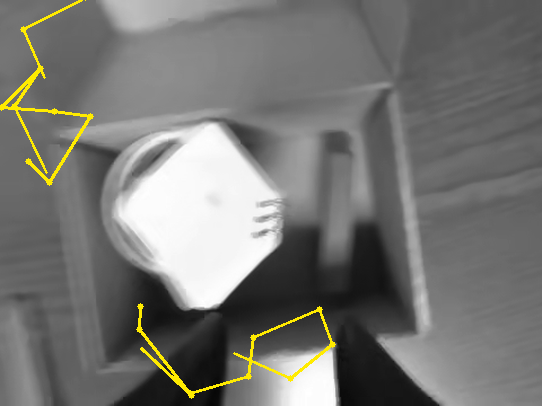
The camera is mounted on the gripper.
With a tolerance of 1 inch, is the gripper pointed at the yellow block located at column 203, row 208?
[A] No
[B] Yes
[A] No
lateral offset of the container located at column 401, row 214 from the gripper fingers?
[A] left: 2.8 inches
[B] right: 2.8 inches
[B] right: 2.8 inches
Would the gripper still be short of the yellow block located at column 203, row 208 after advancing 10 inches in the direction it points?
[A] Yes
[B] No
[B] No
